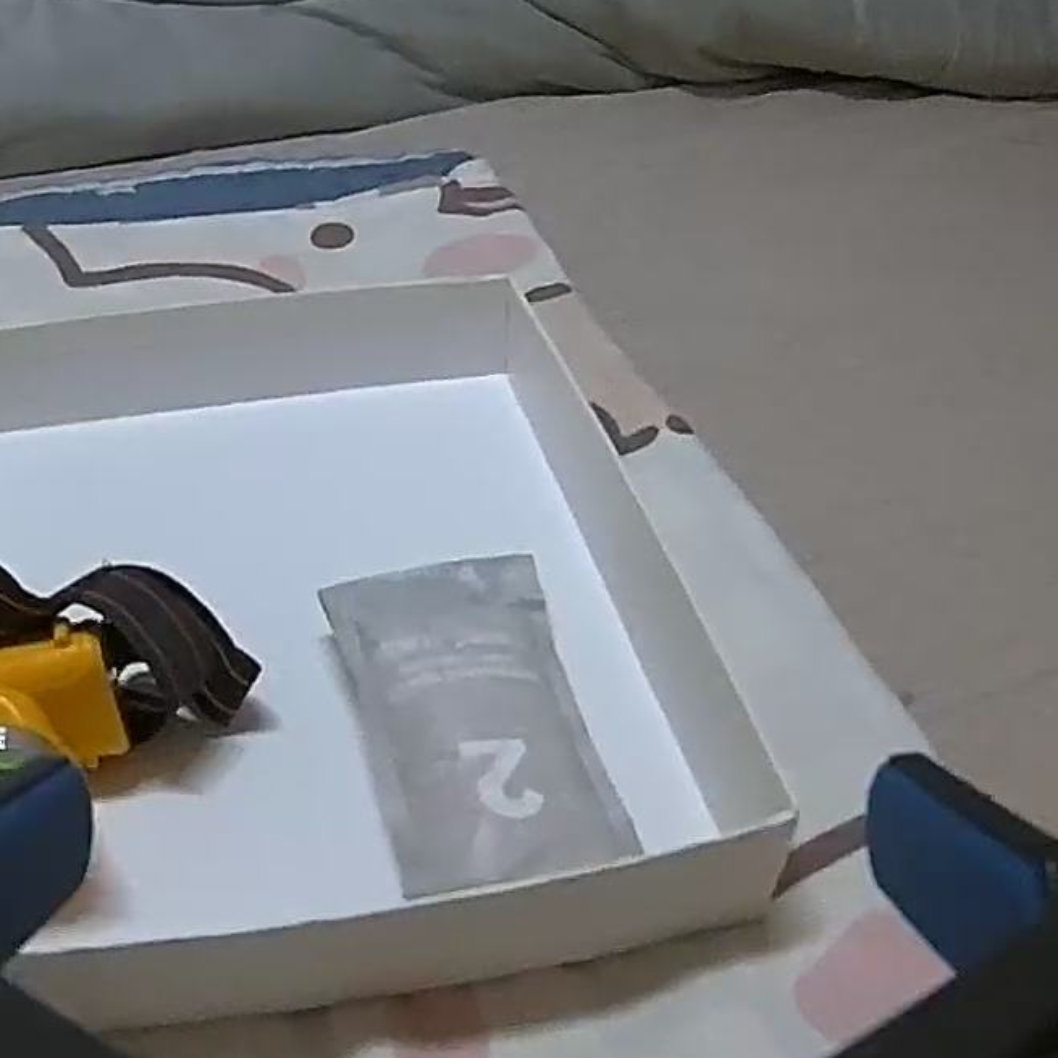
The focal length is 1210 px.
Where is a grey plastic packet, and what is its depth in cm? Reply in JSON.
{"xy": [485, 764], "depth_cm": 34.1}
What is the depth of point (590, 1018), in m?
0.294
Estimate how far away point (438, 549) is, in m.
0.459
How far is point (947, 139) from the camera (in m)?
0.896
